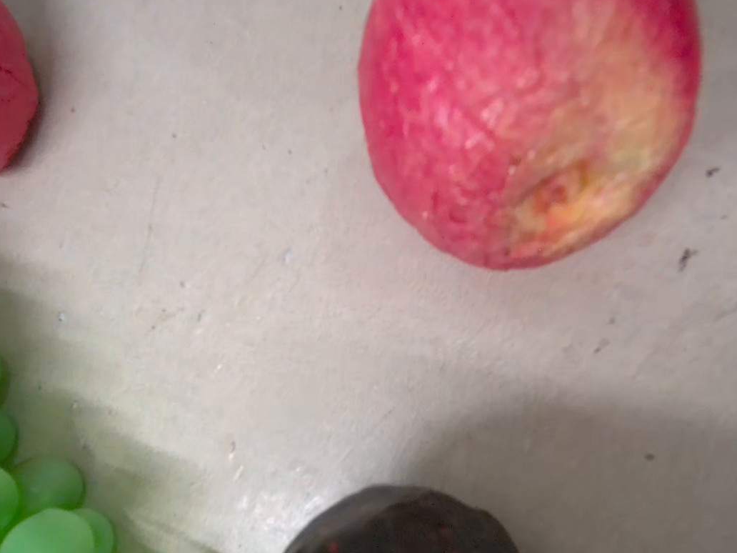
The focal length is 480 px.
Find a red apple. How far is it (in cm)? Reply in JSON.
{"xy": [532, 57], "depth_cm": 6.0}
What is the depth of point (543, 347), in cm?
10.9
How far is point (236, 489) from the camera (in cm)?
12.7
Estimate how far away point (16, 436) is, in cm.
14.5
